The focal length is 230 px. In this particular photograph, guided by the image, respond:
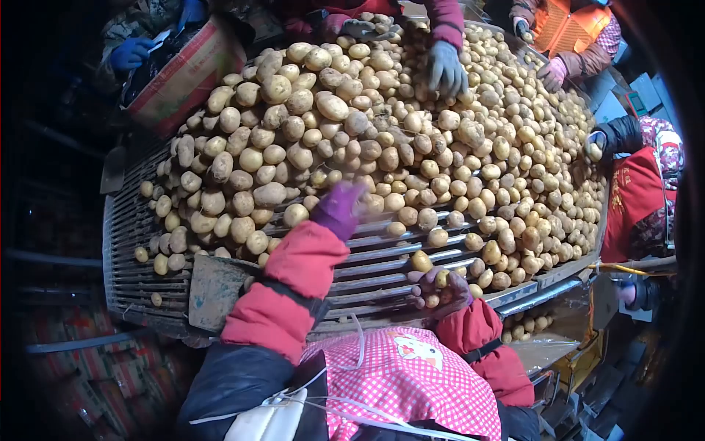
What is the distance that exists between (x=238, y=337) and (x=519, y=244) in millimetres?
613

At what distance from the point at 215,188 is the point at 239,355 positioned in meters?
0.40

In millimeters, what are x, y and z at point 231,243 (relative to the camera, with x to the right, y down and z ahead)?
(-308, 50, 541)

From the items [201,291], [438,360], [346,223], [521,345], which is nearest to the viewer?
[438,360]

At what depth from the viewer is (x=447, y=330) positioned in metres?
0.35

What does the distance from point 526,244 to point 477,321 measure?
231mm

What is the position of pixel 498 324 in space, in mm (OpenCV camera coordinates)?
(273, 182, 317)

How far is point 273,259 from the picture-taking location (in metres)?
0.35

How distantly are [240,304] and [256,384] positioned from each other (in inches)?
5.30

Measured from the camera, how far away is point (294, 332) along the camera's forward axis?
0.32m

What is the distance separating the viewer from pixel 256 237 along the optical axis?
466mm

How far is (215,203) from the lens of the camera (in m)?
0.47

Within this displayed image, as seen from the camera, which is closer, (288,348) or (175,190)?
(288,348)

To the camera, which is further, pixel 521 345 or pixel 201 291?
pixel 521 345

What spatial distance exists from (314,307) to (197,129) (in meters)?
0.56

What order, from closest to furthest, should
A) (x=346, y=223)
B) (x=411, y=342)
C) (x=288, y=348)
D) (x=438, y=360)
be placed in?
(x=438, y=360)
(x=411, y=342)
(x=288, y=348)
(x=346, y=223)

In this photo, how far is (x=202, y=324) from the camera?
0.43 metres

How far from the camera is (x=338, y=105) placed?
41.5 centimetres

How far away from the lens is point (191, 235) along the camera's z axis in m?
0.54

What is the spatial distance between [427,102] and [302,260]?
0.50 meters

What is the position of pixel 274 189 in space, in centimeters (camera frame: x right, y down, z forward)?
(-16.2, -7.9, 47.7)

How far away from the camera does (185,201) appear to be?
0.53 metres

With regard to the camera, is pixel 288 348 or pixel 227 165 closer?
pixel 288 348
